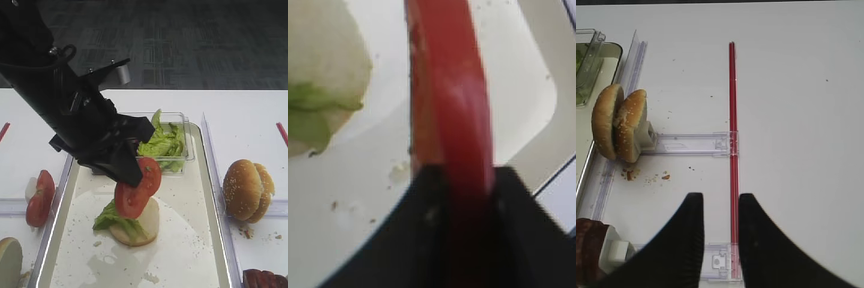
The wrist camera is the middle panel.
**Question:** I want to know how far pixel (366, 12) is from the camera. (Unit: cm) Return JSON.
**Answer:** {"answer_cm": 23.9}

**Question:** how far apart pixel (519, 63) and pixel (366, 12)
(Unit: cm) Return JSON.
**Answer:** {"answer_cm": 8.9}

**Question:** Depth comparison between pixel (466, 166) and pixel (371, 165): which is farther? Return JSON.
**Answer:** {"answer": "pixel (371, 165)"}

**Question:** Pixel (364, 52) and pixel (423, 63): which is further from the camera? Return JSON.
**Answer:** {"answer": "pixel (364, 52)"}

